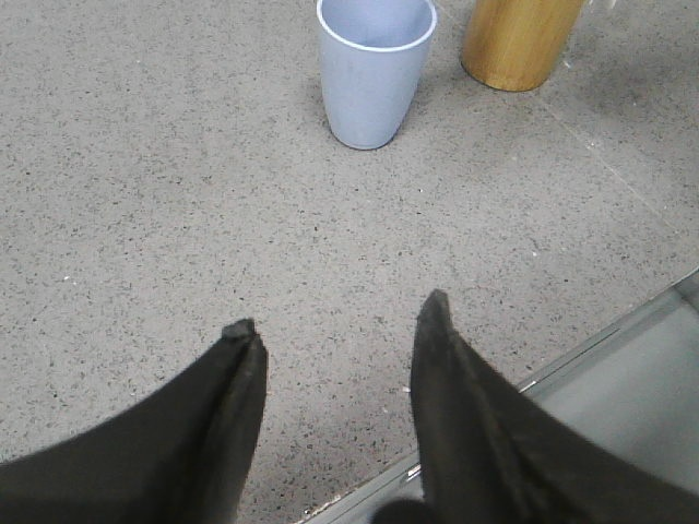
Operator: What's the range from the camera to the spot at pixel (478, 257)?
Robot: That's 37.3 cm.
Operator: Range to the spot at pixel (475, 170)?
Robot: 41.5 cm.
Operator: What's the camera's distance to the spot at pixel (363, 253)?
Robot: Depth: 36.9 cm.
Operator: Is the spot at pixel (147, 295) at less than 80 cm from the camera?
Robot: yes
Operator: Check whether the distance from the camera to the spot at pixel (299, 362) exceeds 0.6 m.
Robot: no
